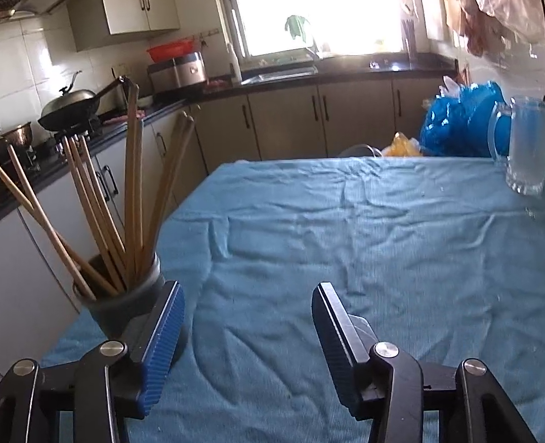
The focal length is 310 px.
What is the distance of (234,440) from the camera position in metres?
0.195

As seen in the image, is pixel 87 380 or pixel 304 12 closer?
pixel 87 380

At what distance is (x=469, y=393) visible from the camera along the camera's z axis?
0.190 feet

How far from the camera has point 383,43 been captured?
1.668 metres

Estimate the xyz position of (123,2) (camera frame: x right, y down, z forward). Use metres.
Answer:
(-0.828, -1.253, 1.301)

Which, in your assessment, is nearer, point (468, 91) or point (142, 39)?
point (468, 91)

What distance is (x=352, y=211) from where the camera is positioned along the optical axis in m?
0.447

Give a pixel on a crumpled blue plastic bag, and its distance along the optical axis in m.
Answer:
[460,122], 0.672 m

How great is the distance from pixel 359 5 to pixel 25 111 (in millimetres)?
2043

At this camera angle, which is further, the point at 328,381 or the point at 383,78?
the point at 383,78

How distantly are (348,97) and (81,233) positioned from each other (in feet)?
4.286

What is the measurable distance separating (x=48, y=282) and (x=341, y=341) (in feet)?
3.497

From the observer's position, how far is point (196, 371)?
0.840ft

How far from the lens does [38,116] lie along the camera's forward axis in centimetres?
117.9

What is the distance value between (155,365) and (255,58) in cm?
223.1

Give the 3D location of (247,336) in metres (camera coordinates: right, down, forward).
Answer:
(-0.023, 0.112, 0.287)

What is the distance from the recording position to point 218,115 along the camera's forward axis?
1.615 meters

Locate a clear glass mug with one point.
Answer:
(526, 147)

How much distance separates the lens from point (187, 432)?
201 millimetres
